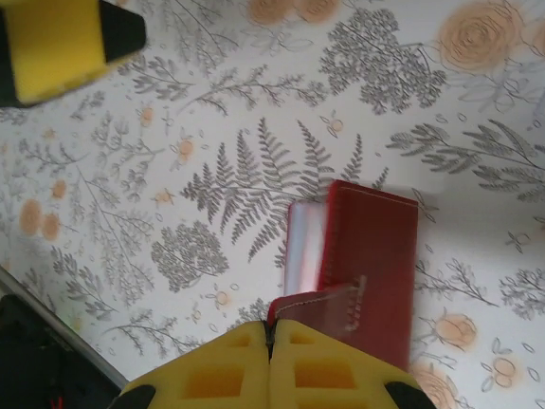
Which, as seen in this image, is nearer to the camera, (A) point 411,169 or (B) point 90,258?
(A) point 411,169

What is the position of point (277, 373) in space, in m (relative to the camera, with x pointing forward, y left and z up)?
(0.066, -0.001, -0.030)

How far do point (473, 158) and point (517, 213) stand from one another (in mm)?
35

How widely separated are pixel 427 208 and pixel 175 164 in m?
0.193

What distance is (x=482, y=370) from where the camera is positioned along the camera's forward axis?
189 mm

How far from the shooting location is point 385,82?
8.98 inches

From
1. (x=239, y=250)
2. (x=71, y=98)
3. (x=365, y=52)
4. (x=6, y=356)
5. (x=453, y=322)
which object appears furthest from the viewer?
(x=71, y=98)

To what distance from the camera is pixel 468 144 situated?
0.203 m

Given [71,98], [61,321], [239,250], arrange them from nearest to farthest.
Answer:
[239,250] → [61,321] → [71,98]

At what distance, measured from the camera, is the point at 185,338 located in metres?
0.278

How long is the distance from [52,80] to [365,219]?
15.0 centimetres

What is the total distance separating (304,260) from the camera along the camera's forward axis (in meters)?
0.234

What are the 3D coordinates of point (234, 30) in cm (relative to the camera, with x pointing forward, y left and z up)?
(28.7, 3.0, 13.6)

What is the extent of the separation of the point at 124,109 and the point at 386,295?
28.3 cm

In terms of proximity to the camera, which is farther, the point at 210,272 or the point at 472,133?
the point at 210,272

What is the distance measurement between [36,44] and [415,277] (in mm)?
218

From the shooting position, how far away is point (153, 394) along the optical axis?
0.199 ft

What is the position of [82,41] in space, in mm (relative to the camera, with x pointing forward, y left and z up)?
(160, 84, 72)

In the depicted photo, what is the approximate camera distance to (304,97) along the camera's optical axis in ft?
0.828

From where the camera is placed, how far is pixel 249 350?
0.245 feet

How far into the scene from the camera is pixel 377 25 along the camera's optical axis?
0.234 m

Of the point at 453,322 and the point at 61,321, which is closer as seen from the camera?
the point at 453,322
